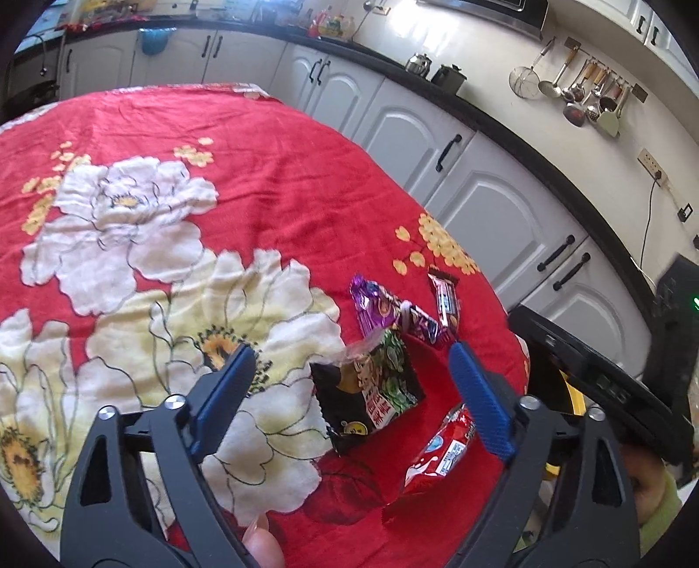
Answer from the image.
So how far away from us is point (x=212, y=129) in this picture?
A. 56.0 centimeters
B. 26.1 centimeters
Answer:
B. 26.1 centimeters
Need to know the nearer one: point (x=552, y=267) or point (x=451, y=424).
A. point (x=451, y=424)
B. point (x=552, y=267)
Answer:
A. point (x=451, y=424)
Who is nearer to the camera, point (x=486, y=235) or point (x=177, y=451)?
A. point (x=486, y=235)
B. point (x=177, y=451)
Answer:
B. point (x=177, y=451)
How far is point (x=212, y=129) to point (x=552, y=267)?
A. 671.1 centimeters
B. 72.9 centimeters
C. 320.3 centimeters
D. 152.8 centimeters
Answer:
B. 72.9 centimeters
So how far away from us is point (x=286, y=53) in this picture?
A. 106.9 centimeters
B. 53.6 centimeters
Answer:
A. 106.9 centimeters
i need the depth for point (x=467, y=62)
A. 158.0 centimeters
B. 93.0 centimeters
C. 54.7 centimeters
Answer:
B. 93.0 centimeters
Kindly provide the distance between point (x=486, y=235) and point (x=177, y=451).
A. 104.5 centimeters
B. 74.1 centimeters
Answer:
B. 74.1 centimeters
Compute the norm of the vector from point (x=467, y=62) to point (x=451, y=424).
A. 151.3 centimeters
B. 384.9 centimeters
C. 241.3 centimeters
Answer:
A. 151.3 centimeters
